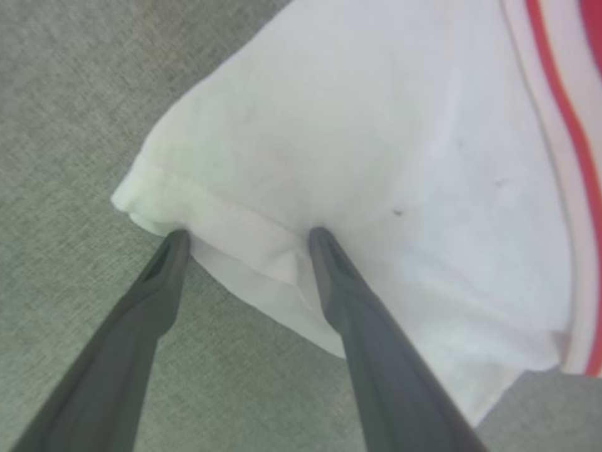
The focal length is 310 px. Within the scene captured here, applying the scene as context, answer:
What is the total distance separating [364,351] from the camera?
0.074m

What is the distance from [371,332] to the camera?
0.077 metres

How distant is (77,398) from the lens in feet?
0.175

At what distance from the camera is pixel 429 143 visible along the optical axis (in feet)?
0.396

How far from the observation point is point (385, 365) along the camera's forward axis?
69 millimetres

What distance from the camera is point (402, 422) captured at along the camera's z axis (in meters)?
0.058

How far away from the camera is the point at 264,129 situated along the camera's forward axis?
0.366ft
